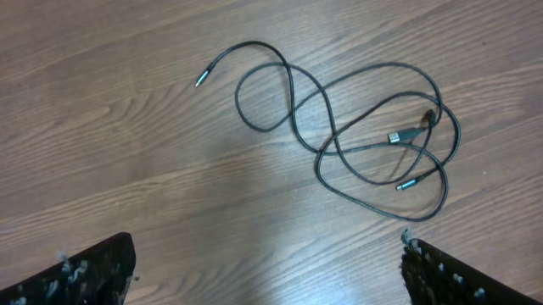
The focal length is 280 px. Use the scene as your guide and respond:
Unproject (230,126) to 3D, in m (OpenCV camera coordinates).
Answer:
(-0.063, -0.040, 0.415)

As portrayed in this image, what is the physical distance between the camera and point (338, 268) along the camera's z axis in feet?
1.389

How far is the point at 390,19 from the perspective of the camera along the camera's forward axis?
40.7cm

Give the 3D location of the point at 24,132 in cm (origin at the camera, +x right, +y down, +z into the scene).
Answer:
(-38.0, -3.1, 41.7)

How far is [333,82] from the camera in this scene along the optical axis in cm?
40.9

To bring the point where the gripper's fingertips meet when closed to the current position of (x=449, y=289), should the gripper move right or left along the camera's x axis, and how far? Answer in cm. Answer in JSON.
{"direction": "right", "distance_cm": 4.8}

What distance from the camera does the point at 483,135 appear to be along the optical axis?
413mm

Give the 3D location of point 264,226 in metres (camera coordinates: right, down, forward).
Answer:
(-0.012, 0.113, 0.421)

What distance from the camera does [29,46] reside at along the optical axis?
41.3cm

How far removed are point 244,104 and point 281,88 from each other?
0.060 meters

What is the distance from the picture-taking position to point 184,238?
1.387 feet

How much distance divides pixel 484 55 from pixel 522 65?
0.058 metres

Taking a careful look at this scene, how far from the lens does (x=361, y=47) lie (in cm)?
40.9

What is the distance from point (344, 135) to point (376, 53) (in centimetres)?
13.1

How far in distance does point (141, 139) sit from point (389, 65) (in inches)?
15.30

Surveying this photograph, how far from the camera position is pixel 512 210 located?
417 millimetres

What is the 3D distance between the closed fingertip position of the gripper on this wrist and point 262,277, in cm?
36.6

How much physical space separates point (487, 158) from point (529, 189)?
0.263 ft

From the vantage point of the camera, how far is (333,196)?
1.374ft

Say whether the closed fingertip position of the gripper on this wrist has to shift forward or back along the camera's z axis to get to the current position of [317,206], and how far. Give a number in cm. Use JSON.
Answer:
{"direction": "forward", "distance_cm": 32.4}

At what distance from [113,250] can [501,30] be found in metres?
0.547

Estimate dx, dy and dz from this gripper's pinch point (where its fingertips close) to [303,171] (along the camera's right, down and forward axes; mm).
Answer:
(48, -6, 322)
